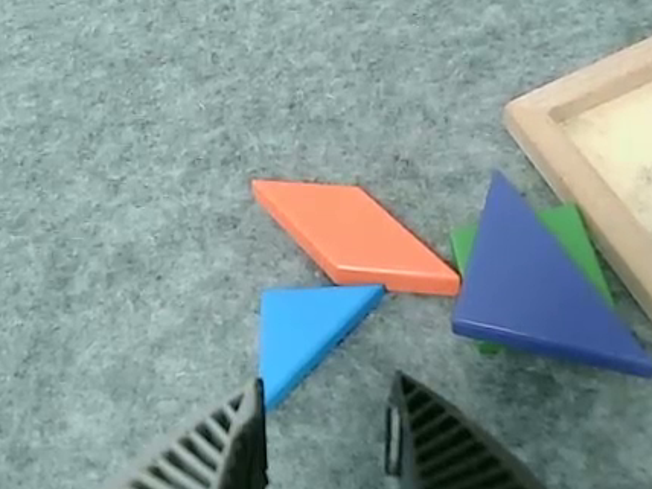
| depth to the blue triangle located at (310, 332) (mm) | 178 |
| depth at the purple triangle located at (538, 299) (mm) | 165 |
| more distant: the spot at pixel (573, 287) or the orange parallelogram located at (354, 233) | orange parallelogram located at (354, 233) |
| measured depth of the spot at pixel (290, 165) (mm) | 209 |
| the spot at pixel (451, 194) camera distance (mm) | 198 |
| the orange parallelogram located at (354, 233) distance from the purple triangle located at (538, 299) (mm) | 52 |
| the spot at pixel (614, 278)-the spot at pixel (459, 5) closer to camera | spot at pixel (614, 278) |
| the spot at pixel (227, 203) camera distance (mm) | 204 |
